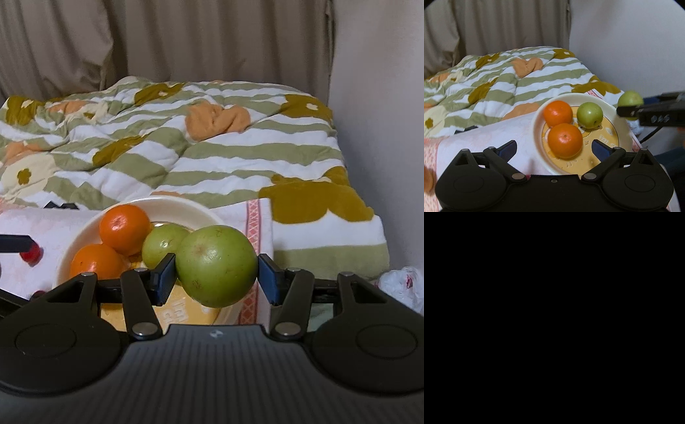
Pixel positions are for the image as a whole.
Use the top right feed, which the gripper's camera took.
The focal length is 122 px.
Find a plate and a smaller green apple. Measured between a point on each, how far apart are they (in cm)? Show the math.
Plate: at (538, 114), depth ≈ 23.4 cm
Smaller green apple: at (590, 115), depth ≈ 22.4 cm
Difference across the image ≈ 9.9 cm
Depth difference = 23.4 - 22.4 = 1.0 cm
Straight-line distance = √(difference across the image² + depth difference²) = √(9.9² + 1.0²) = 10.0 cm
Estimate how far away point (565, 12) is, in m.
0.875
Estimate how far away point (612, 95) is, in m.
0.466
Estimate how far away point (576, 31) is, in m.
0.943
